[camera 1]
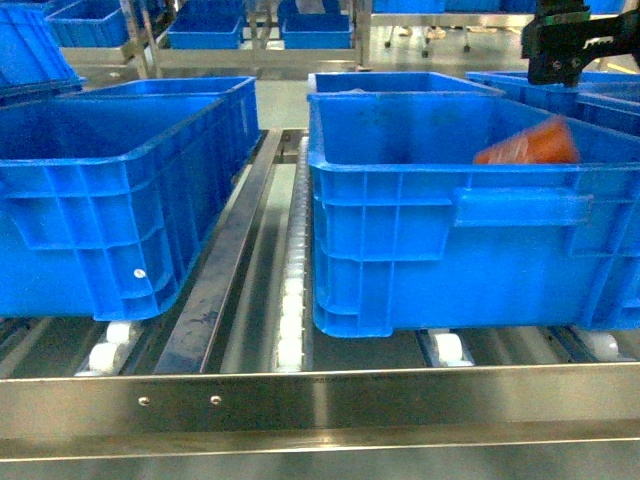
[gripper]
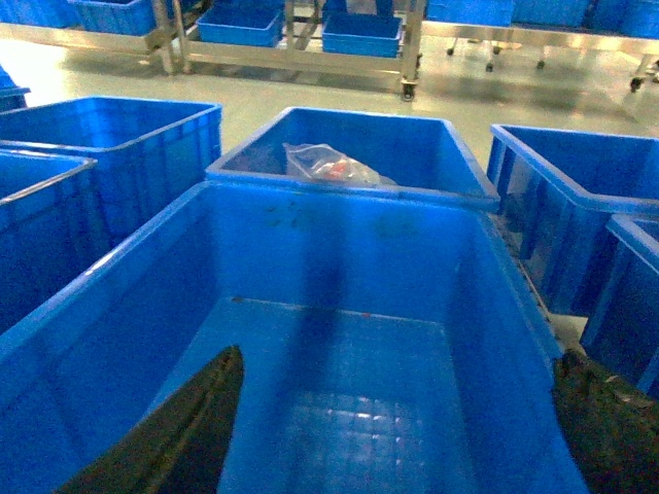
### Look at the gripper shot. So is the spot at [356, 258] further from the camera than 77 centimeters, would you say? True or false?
False

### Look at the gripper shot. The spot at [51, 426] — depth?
26.0 centimeters

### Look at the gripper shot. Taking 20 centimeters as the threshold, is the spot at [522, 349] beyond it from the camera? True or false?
True

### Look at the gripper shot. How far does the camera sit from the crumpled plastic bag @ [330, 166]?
65.3 centimeters

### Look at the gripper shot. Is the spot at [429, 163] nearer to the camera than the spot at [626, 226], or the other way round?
The spot at [626, 226]

